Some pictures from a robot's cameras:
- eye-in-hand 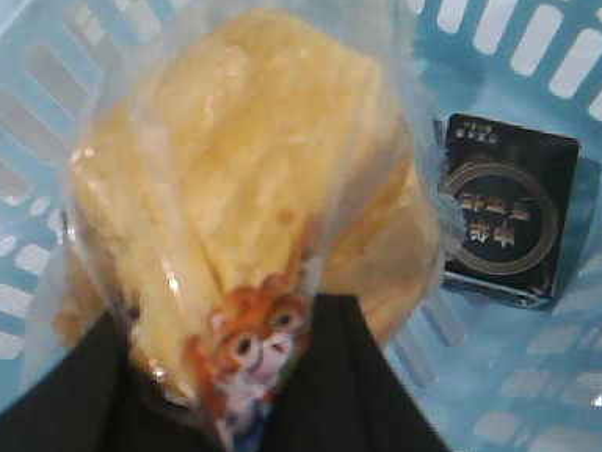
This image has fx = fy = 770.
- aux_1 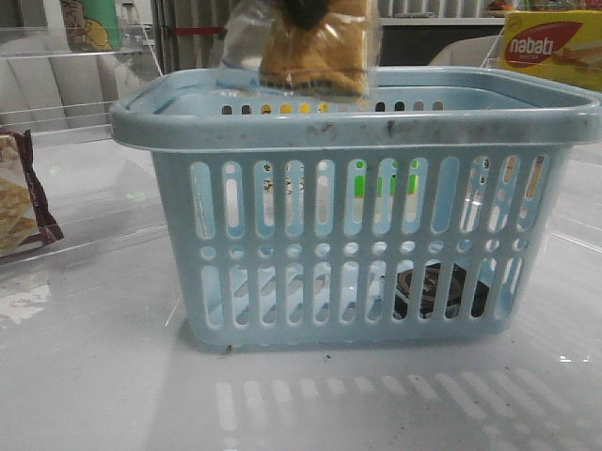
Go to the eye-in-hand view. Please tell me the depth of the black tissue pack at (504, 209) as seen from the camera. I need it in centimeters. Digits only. 33.0
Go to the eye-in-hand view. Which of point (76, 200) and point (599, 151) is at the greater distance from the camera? point (599, 151)
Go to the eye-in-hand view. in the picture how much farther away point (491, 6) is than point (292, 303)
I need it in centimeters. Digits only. 23.0
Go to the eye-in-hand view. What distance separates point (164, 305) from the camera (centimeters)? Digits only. 9.1
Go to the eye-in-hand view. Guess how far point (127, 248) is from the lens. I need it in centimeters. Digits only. 9.6
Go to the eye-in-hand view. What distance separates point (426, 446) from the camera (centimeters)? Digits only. 8.5
